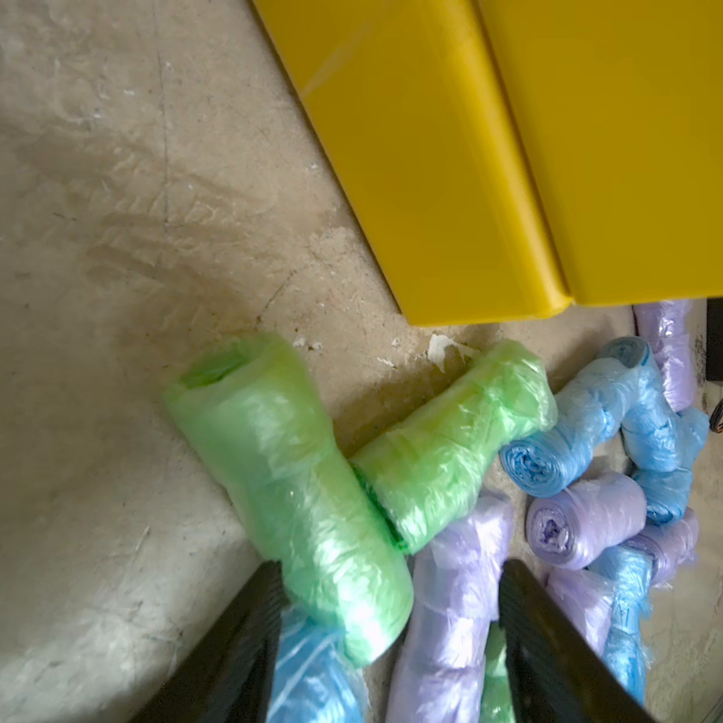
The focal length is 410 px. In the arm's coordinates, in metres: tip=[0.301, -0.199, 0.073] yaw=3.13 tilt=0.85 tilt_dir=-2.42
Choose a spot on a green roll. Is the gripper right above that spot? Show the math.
Green roll: pixel (284, 477)
Spot straight below the gripper: (324, 542)
Gap right in the picture ~ -0.013 m
Gap up in the picture ~ 0.020 m
Picture right, in the arm's axes = (cos(yaw), sin(yaw)) = (cos(3.13), sin(3.13)) = (-1.000, 0.012)
Picture up, in the arm's axes = (-sin(yaw), cos(yaw)) = (-0.012, -1.000)
Move = gap right * picture right + gap up * picture up = -0.013 * (-1.000, 0.012) + 0.020 * (-0.012, -1.000) = (0.013, -0.020) m
New position = tip + move = (0.301, -0.199) + (0.013, -0.020) = (0.314, -0.219) m
Length of the move = sqrt(0.013**2 + (-0.020)**2) = 0.024 m
Lined up (within 0.02 m)? 0.024 >= 0.02, so no
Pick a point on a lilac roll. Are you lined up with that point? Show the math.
Lilac roll: pixel (453, 594)
Spot straight below the gripper: (324, 542)
Gap right in the picture ~ 0.061 m
Gap up in the picture ~ -0.034 m
Picture right, in the arm's axes = (cos(yaw), sin(yaw)) = (cos(3.13), sin(3.13)) = (-1.000, 0.012)
Picture up, in the arm's axes = (-sin(yaw), cos(yaw)) = (-0.012, -1.000)
Move = gap right * picture right + gap up * picture up = 0.061 * (-1.000, 0.012) + (-0.034) * (-0.012, -1.000) = (-0.061, 0.035) m
New position = tip + move = (0.301, -0.199) + (-0.061, 0.035) = (0.240, -0.164) m
Length of the move = sqrt((-0.061)**2 + 0.035**2) = 0.070 m
Lined up (within 0.02 m)? 0.070 >= 0.02, so no
